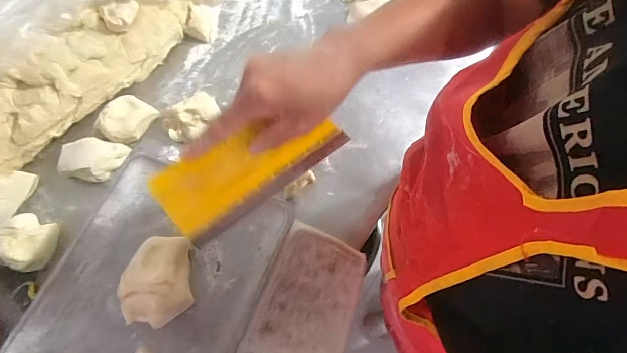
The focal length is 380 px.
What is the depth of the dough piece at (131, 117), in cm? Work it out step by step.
Edge pixels: (141, 99), (106, 139)
True span ≈ 8.7 cm
Span in pixels = √((141 - 106)² + (139 - 99)²) = 53 px
Distance from the camera = focal length · true span / span in pixels = 380 · 8.7 / 53 = 62.4 cm
